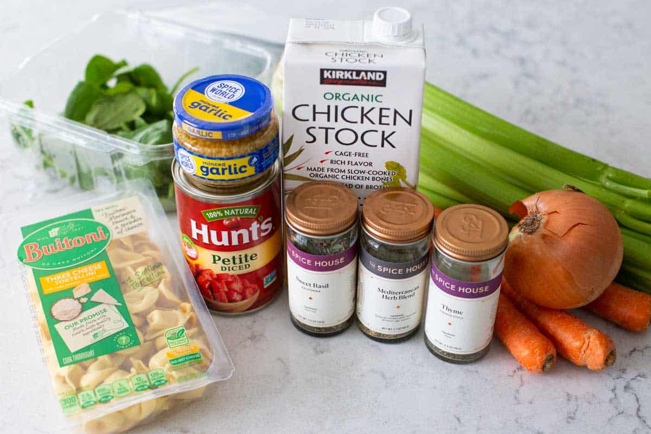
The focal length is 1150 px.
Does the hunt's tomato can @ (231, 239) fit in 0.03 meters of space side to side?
nope
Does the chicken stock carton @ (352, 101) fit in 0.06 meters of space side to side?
nope
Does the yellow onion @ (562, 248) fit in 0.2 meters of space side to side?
yep
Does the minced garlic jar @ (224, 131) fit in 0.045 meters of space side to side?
nope
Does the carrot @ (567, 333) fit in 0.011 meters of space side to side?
nope
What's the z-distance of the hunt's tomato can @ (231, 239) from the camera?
around 78 centimeters
